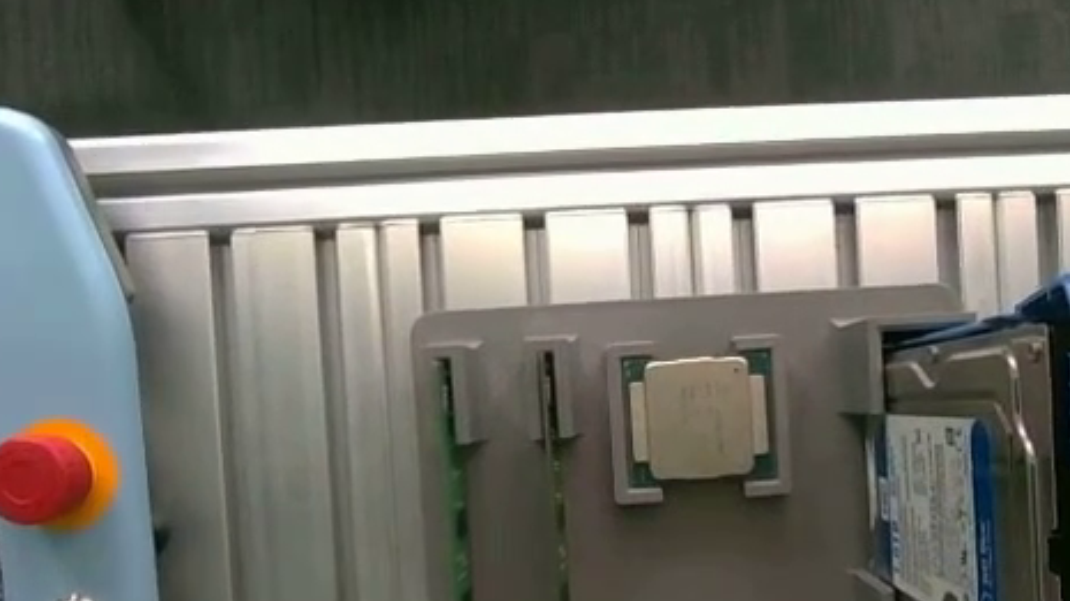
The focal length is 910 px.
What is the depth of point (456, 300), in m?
0.34
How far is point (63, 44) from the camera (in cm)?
116.2
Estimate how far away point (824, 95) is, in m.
1.20
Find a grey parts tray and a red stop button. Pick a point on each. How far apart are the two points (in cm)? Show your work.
Grey parts tray: pixel (693, 576), depth ≈ 34.3 cm
Red stop button: pixel (40, 473), depth ≈ 28.5 cm
Offset across the image ≈ 21.4 cm
Depth offset = 34.3 − 28.5 = 5.8 cm
Total distance = √(offset across the image² + depth offset²) = √(21.4² + 5.8²) = 22.2 cm
